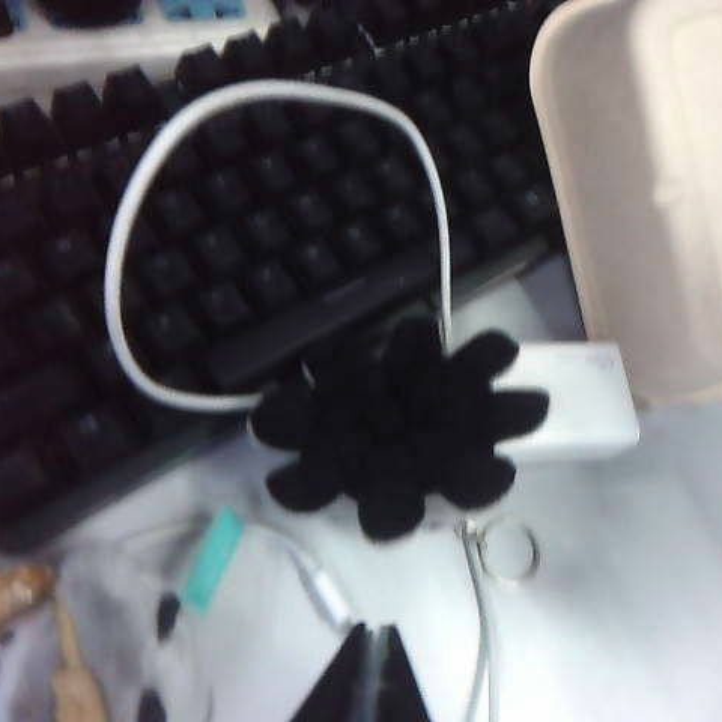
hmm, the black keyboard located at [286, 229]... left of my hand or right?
left
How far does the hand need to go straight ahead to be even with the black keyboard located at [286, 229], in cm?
17.8 cm
